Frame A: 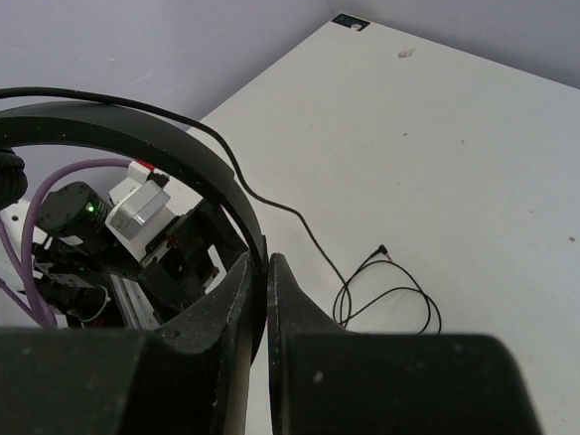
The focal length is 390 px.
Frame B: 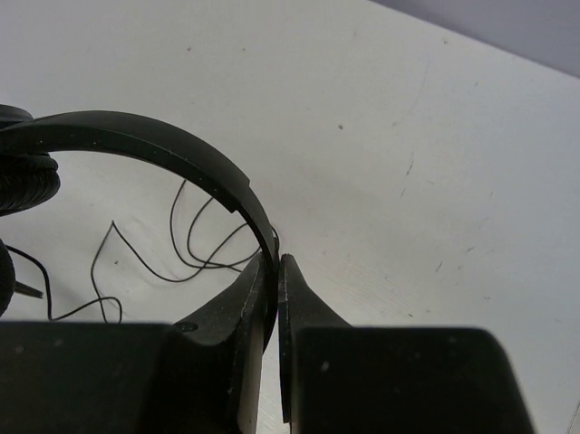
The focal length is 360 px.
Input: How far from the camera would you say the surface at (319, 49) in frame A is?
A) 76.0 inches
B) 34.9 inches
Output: B) 34.9 inches
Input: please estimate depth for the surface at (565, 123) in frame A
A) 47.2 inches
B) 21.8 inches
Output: B) 21.8 inches
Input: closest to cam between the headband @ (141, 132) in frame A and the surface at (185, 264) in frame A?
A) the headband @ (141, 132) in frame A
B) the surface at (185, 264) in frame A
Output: A) the headband @ (141, 132) in frame A
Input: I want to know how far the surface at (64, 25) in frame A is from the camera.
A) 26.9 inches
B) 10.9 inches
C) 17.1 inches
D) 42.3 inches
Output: A) 26.9 inches
